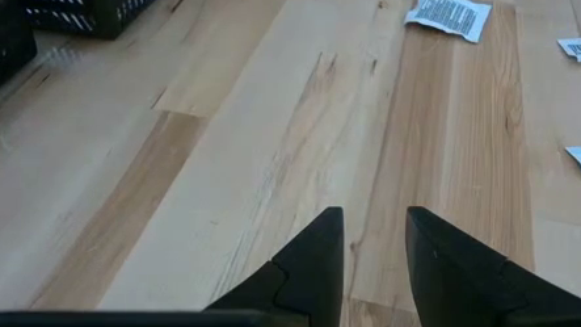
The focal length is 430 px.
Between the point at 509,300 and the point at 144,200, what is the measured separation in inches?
7.51

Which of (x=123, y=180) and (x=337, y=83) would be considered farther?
(x=337, y=83)

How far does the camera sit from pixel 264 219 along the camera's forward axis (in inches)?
8.10

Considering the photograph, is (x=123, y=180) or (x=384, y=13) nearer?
(x=123, y=180)

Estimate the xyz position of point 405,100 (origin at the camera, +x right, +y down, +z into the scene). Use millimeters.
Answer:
(70, -38, 252)

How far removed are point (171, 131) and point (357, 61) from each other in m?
0.126

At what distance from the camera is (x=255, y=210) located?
0.687 feet

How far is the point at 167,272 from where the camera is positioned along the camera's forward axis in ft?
0.631

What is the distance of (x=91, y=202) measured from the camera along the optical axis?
0.221 metres

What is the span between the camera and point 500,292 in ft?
0.199

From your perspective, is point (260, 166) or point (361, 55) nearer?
point (260, 166)

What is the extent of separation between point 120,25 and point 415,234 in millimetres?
283

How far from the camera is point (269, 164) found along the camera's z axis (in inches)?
8.96

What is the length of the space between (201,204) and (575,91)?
0.233m

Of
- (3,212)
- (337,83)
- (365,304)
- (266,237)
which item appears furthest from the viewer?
(337,83)

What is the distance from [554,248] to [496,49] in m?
0.155

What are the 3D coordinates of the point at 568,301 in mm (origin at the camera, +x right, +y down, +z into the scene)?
(40, 20, 57)

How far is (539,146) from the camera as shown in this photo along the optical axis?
22.0cm

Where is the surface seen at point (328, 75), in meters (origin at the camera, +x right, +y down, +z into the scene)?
(0.025, -0.057, 0.272)

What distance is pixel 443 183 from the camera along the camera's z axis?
210 millimetres

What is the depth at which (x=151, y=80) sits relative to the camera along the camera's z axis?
279mm

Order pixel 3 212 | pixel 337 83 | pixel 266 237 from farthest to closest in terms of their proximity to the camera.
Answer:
pixel 337 83 > pixel 3 212 > pixel 266 237

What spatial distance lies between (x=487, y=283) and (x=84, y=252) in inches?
7.35
